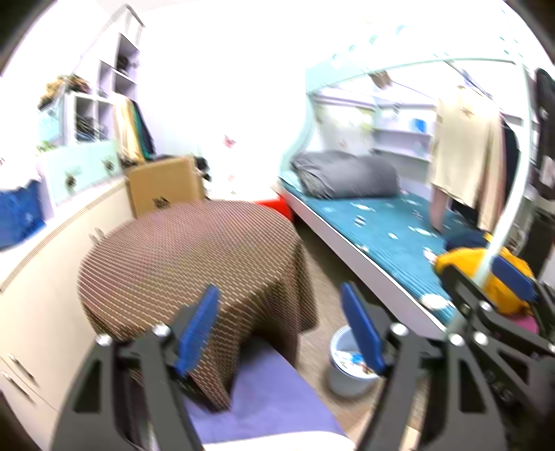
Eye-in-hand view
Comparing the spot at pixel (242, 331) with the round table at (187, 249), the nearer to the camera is the spot at pixel (242, 331).
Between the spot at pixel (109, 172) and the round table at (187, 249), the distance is 109.0 cm.
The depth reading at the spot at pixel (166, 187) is 119.7 cm.
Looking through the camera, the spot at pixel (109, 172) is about 97.4 cm away.
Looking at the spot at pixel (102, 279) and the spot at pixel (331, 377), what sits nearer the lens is the spot at pixel (102, 279).
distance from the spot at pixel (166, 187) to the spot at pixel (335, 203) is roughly 119.5 cm
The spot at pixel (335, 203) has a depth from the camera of 155.7 cm.
